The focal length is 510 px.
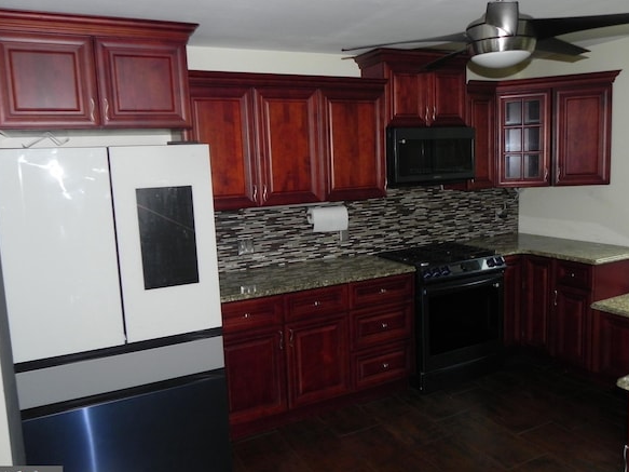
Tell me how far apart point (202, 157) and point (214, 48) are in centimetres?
113

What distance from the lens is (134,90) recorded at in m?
2.59

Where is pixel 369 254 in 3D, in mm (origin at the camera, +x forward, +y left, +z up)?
(3946, -428, -142)

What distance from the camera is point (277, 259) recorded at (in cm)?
361

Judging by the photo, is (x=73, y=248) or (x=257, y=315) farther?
(x=257, y=315)

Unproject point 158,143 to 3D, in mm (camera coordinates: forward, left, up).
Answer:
(3151, 963, 572)

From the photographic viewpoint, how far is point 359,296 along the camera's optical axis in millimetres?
3321

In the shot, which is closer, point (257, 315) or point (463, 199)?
point (257, 315)

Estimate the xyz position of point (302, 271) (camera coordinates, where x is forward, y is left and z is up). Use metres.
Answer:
(3.42, 0.08, -0.24)

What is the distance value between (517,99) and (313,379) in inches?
105

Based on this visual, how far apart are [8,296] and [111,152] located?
76 centimetres

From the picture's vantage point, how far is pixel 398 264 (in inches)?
140

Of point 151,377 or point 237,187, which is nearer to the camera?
point 151,377

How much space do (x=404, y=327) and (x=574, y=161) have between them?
1881 millimetres

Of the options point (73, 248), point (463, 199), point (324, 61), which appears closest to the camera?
point (73, 248)

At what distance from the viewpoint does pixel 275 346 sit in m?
3.08

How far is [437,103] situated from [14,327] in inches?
117

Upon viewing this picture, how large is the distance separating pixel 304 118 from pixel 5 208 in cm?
180

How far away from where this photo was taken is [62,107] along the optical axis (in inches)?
96.7

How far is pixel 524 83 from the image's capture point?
393 cm

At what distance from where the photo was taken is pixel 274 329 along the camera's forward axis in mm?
3059

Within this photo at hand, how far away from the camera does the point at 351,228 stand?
12.7 ft

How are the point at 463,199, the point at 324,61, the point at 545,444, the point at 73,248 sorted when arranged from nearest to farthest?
the point at 73,248 → the point at 545,444 → the point at 324,61 → the point at 463,199
